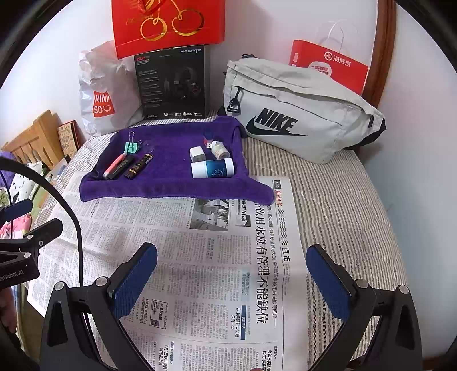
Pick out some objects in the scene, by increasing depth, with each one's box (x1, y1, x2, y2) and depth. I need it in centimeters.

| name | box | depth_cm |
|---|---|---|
| newspaper | [28, 172, 308, 371] | 20.7 |
| white blue bottle | [191, 158, 234, 178] | 31.1 |
| white Nike bag | [224, 58, 385, 163] | 32.6 |
| red paper bag | [289, 40, 368, 95] | 33.0 |
| purple towel | [80, 116, 274, 205] | 33.8 |
| white power adapter | [189, 146, 206, 163] | 33.9 |
| teal binder clip | [124, 131, 139, 154] | 37.8 |
| black headphone box | [134, 45, 209, 119] | 40.7 |

